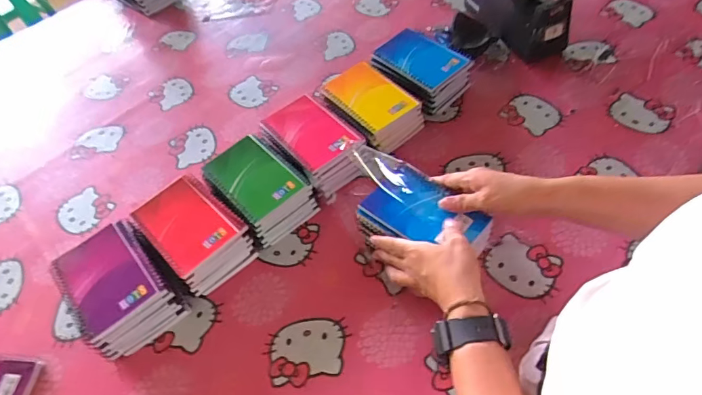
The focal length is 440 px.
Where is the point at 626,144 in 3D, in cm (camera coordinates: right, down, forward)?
(37.6, -7.2, 60.7)

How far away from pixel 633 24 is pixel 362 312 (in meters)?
0.68

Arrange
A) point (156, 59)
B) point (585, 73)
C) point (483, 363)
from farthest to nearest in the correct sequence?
point (156, 59) > point (585, 73) > point (483, 363)

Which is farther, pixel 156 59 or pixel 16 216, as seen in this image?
pixel 156 59

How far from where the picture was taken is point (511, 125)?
64.9 centimetres

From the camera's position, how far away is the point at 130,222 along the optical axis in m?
0.55

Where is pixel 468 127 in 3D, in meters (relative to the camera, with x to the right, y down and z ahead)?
(0.173, -0.103, 0.656)

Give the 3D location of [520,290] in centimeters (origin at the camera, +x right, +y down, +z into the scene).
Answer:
(19.3, 10.6, 50.7)

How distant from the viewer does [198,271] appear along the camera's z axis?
51.0 centimetres

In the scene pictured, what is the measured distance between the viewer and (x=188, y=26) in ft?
3.00

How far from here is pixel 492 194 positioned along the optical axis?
1.535 ft

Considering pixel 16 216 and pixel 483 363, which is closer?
pixel 483 363

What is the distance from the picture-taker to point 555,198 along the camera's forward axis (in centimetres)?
45.1

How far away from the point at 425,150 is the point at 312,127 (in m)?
0.17

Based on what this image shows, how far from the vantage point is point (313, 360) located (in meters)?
0.48

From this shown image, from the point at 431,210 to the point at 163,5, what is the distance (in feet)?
2.54

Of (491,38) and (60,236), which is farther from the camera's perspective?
(491,38)

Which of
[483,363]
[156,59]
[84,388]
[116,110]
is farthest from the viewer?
[156,59]

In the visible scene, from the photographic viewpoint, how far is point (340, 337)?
19.50 inches

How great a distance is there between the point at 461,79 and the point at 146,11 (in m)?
0.69

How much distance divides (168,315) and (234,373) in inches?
4.12

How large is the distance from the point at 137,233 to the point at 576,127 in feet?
1.99

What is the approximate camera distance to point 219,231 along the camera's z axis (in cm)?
52.9
